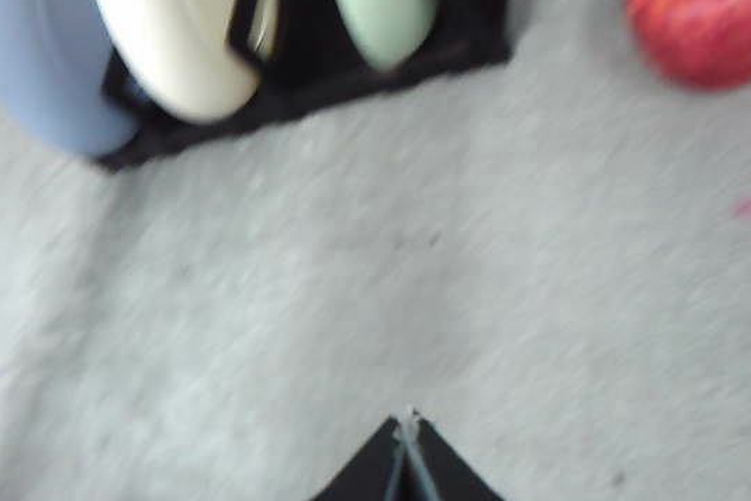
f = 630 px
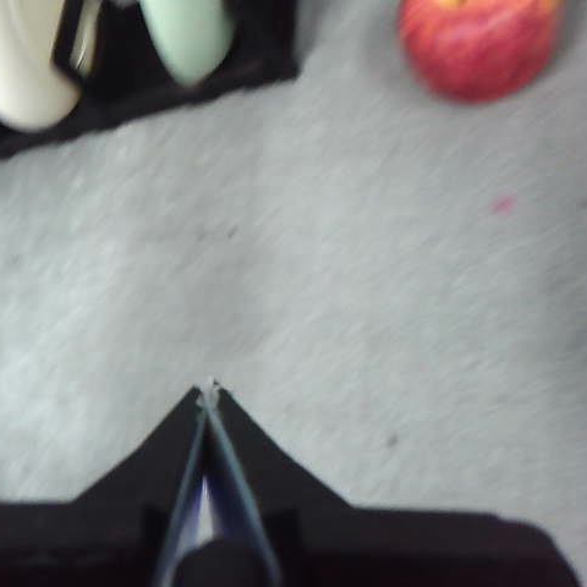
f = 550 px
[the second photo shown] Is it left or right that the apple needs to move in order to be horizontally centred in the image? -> Left
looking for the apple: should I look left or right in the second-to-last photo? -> Right
